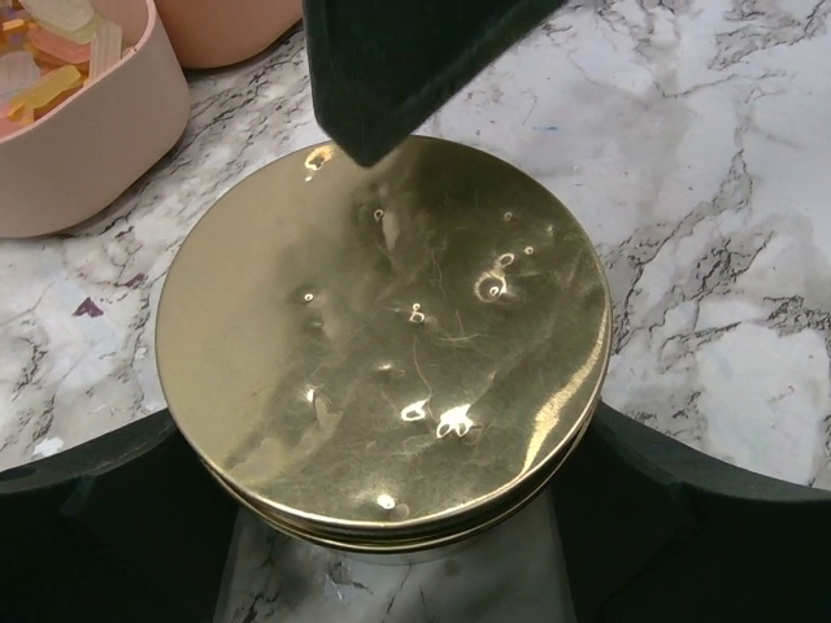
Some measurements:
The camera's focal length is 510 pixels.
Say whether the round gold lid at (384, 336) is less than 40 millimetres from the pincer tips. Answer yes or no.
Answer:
no
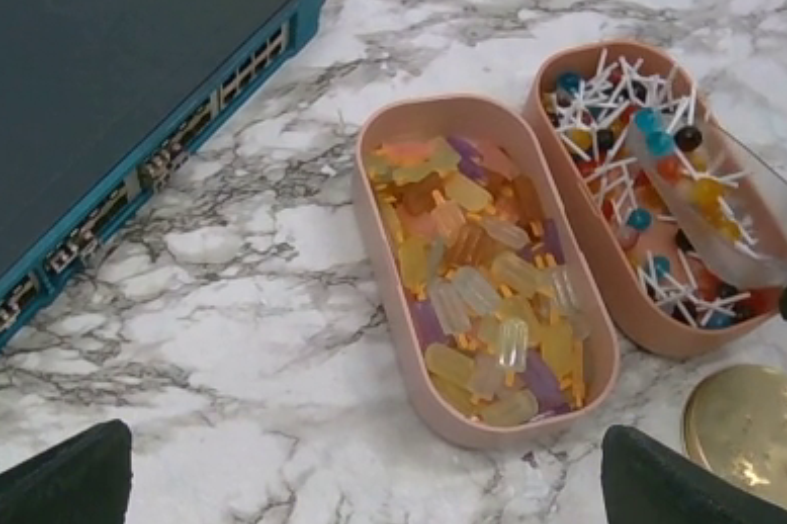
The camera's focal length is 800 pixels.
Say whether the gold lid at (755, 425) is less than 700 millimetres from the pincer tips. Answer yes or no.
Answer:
yes
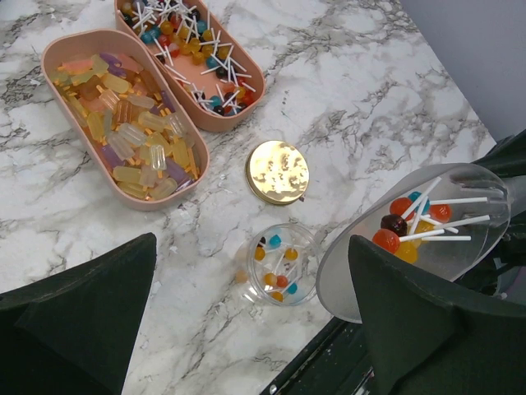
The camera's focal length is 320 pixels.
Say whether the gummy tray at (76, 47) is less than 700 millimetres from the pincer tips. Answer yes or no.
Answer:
yes
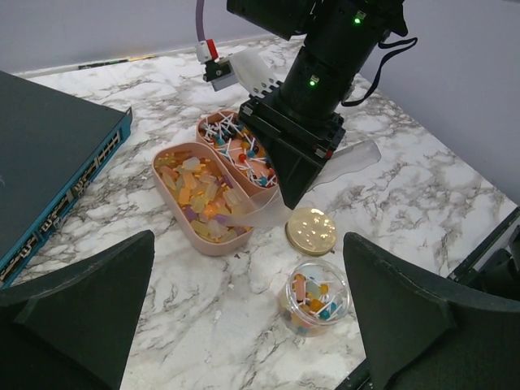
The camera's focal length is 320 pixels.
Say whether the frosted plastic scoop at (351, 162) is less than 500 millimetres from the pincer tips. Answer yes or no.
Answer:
yes
